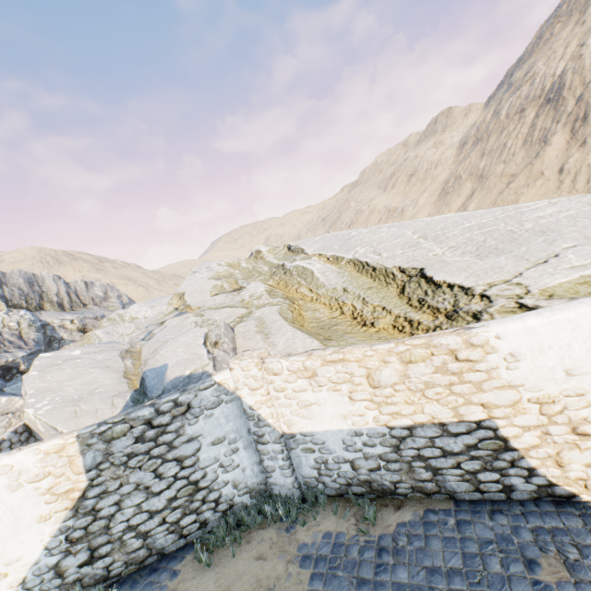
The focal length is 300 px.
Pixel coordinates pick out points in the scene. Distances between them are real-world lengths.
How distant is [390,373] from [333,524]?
3013 millimetres

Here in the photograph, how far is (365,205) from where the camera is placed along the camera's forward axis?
79.2 m

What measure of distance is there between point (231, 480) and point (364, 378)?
145 inches

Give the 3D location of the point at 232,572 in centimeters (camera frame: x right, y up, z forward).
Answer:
(-110, -480, 512)

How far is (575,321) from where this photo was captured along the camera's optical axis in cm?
411

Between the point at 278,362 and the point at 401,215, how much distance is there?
60.5m

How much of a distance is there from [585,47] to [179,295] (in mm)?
59261

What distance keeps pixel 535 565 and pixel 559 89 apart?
5652cm

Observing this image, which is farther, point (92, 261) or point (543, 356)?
point (92, 261)

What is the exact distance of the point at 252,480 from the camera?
6.38 m

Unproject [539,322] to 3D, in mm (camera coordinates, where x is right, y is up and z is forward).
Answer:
(3523, -393, 4262)

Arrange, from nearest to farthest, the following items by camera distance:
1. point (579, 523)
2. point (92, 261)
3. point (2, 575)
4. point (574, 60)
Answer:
1. point (579, 523)
2. point (2, 575)
3. point (574, 60)
4. point (92, 261)

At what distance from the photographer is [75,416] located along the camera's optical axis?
6980 mm

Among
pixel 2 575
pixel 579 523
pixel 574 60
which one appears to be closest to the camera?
pixel 579 523

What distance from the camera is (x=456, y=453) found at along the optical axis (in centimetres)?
504

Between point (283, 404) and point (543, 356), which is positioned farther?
point (283, 404)

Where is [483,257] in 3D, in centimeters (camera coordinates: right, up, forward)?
(504, 103, 792)

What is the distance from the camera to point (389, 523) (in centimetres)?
513

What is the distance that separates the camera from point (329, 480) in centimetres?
601

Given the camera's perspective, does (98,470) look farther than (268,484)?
No

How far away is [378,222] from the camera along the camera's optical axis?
66.1m

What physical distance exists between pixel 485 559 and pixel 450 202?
52.8m

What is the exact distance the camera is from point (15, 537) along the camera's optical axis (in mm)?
5230
